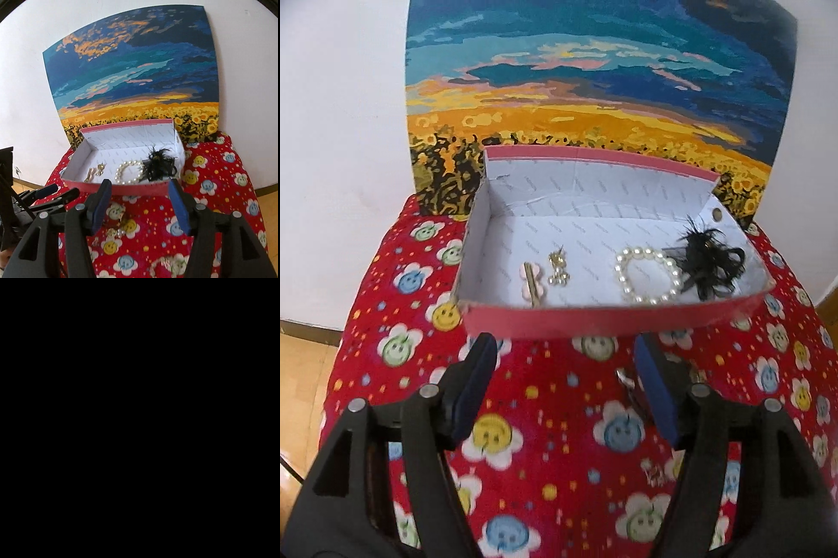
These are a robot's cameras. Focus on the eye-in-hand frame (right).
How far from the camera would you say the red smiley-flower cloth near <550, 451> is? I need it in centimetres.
14.5 cm from the camera.
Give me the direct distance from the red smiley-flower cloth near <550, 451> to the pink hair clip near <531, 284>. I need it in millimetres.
Around 134 mm.
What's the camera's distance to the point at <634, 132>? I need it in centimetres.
25.2 cm.
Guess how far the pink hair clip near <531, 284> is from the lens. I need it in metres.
It's 0.223 m away.
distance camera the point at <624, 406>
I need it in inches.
6.7 in or so.
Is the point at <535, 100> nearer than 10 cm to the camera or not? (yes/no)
No
